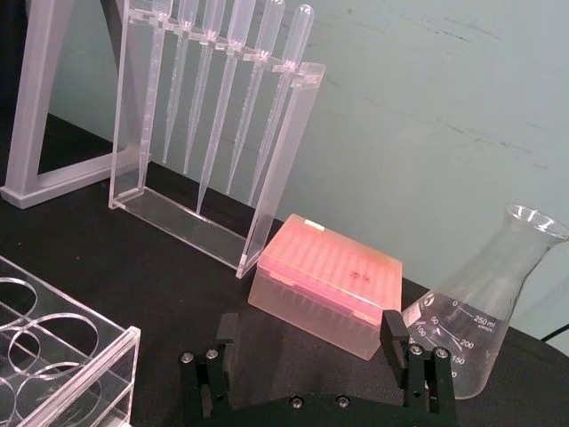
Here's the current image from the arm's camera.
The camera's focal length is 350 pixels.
Is the spot at pixel (432, 249) more remote from the camera than the spot at pixel (535, 116)? Return JSON. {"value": true}
So which is further, the spot at pixel (398, 186) or the spot at pixel (160, 384)? Return JSON. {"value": "spot at pixel (398, 186)"}
nearer the camera? the spot at pixel (527, 342) or the spot at pixel (398, 158)
Return JSON. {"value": "spot at pixel (527, 342)"}
In this photo, does the spot at pixel (339, 155) lie less than 50cm from the point the shot was taken from? Return JSON. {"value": false}
